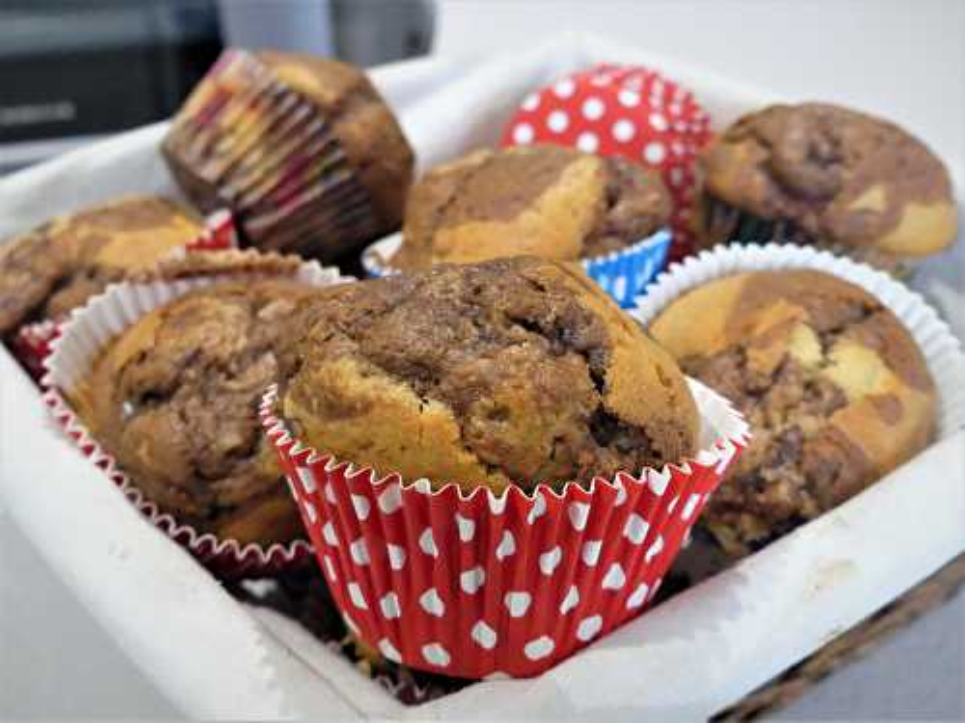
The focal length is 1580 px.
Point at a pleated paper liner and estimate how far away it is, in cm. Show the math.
Position in the image: (496, 552)
Endpoints: (323, 567), (686, 533)
Apparent size = sqrt((686 - 323)^2 + (567 - 533)^2) = 365 px
Real size: about 5.8 cm
Distance from the camera = focal length * real size / apparent size = 1580 * 5.8 / 365 = 25.1 cm
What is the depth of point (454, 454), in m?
0.235
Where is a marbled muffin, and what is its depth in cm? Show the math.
Position in the image: (487, 380)
Endpoints: (302, 365), (691, 400)
Apparent size = sqrt((691 - 302)^2 + (400 - 365)^2) = 391 px
Real size: about 5.9 cm
Distance from the camera = focal length * real size / apparent size = 1580 * 5.9 / 391 = 23.8 cm
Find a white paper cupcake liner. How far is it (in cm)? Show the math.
Position in the image: (80, 363)
Endpoints: (107, 290), (230, 575)
Apparent size = sqrt((230 - 107)^2 + (575 - 290)^2) = 310 px
Real size: about 6.1 cm
Distance from the camera = focal length * real size / apparent size = 1580 * 6.1 / 310 = 31.1 cm
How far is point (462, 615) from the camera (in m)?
0.257
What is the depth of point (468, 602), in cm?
25.5
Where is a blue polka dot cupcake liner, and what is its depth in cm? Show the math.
Position in the image: (601, 270)
Endpoints: (361, 259), (662, 267)
Apparent size = sqrt((662 - 361)^2 + (267 - 259)^2) = 301 px
Real size: about 6.4 cm
Distance from the camera = focal length * real size / apparent size = 1580 * 6.4 / 301 = 33.6 cm
